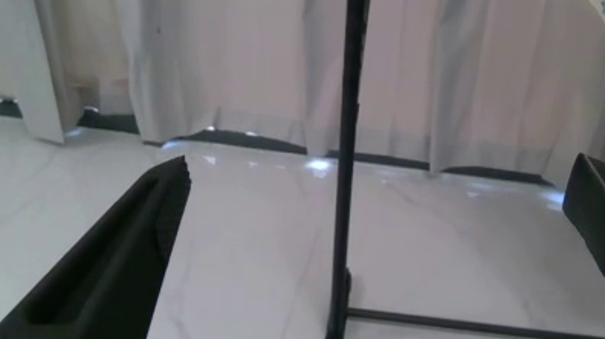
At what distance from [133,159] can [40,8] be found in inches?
19.97

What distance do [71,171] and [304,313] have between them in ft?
2.881

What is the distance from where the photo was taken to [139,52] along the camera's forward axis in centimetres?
153.2

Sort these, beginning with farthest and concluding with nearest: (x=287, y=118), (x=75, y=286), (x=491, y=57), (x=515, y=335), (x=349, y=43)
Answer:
(x=287, y=118), (x=491, y=57), (x=515, y=335), (x=349, y=43), (x=75, y=286)

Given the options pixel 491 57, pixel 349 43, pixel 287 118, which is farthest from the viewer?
pixel 287 118

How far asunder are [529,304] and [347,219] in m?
0.555

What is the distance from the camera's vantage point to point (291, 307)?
41.21 inches

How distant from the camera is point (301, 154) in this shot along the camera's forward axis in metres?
1.617

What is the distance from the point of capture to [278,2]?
4.808 ft

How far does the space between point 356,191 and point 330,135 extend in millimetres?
237

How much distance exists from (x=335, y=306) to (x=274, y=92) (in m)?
0.877

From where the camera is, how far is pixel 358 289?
1106 millimetres

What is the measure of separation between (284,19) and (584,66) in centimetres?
88.1

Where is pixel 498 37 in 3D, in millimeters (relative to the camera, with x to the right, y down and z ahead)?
(568, -381, 1395)

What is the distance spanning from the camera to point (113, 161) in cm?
155.4

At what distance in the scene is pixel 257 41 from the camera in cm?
154.5

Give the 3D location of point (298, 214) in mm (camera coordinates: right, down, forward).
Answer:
(-7, 124, 1342)

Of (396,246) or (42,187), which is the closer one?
(396,246)

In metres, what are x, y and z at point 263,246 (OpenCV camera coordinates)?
(-0.093, 0.192, 1.226)

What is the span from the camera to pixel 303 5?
141.5 centimetres

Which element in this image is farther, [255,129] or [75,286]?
[255,129]

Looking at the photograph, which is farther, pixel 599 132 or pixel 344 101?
pixel 599 132

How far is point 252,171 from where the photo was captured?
151.9 centimetres
